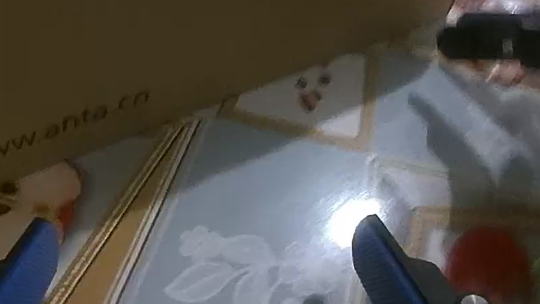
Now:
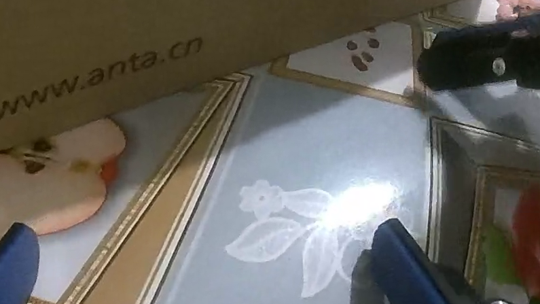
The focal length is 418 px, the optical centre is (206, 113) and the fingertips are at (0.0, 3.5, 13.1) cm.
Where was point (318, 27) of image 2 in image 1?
[268, 68]
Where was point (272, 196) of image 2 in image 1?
[209, 242]
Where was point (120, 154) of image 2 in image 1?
[76, 198]
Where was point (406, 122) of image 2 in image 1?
[348, 164]
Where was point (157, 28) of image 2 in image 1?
[105, 86]
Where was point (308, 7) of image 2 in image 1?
[256, 52]
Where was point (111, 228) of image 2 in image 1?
[68, 268]
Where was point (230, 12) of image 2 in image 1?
[175, 65]
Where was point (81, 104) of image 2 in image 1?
[41, 152]
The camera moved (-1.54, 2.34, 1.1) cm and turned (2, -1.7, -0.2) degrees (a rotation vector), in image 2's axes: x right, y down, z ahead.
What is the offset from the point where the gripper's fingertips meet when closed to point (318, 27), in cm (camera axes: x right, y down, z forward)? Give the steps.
In image 1: (268, 68)
Lens distortion: small
With the camera's turn undone = (268, 68) rotated by (-2, 1.7, 0.2) degrees = (281, 83)
Shift in y = 83 - 27 = 56 px
Pixels from centre = 83 - 113 = -30 px
Depth = (focal length * move down - pixels from centre * move ahead) / shift = (418 * 2.34 - (-30) * 1.1) / 56 = (978.12 - (-33)) / 56 = 1011.12 / 56 = 18.1 cm
Right of the camera: about 5.0 cm
Down from the camera: about -3.8 cm
Offset = (right, down, depth) - fingertips = (5.0, -3.8, 18.1) - (0.0, 3.5, 13.1) = (5.0, -7.3, 5.0) cm
Would the fingertips close on that exact spot? no
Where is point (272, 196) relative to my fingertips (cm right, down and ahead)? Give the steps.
In image 1: (209, 242)
Lens distortion: small
With the camera's turn undone = (209, 242) rotated by (-2, 1.7, 0.2) degrees = (221, 258)
Shift in y = 258 - 196 = 62 px
Pixels from centre = 258 - 113 = 145 px
Depth = (focal length * move down - pixels from centre * move ahead) / shift = (418 * 2.34 - 145 * 1.1) / 62 = (978.12 - 159.5) / 62 = 818.62 / 62 = 13.2 cm
Right of the camera = (x - centre x) * depth / focal length = (272 - 206) * 13.2 / 418 = 2.1 cm
Down from the camera = (y - centre y) * depth / focal length = (196 - 113) * 13.2 / 418 = 2.6 cm
Offset = (right, down, depth) - fingertips = (2.1, 2.6, 13.2) - (0.0, 3.5, 13.1) = (2.1, -0.9, 0.1) cm
Would the fingertips close on that exact spot? maybe
